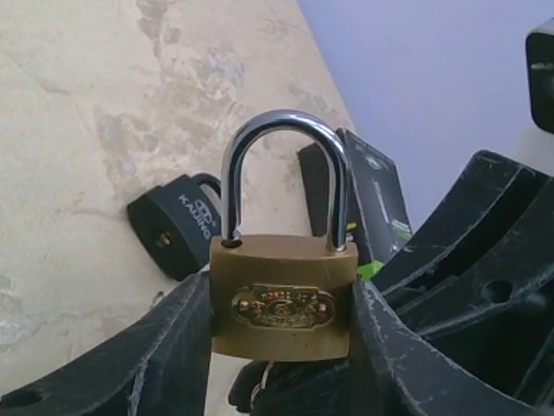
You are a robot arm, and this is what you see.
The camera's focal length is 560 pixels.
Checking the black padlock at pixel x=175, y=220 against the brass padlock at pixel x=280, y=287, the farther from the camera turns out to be the black padlock.
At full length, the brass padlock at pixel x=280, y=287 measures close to 6.3 cm.
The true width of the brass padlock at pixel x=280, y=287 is 3.1 cm.
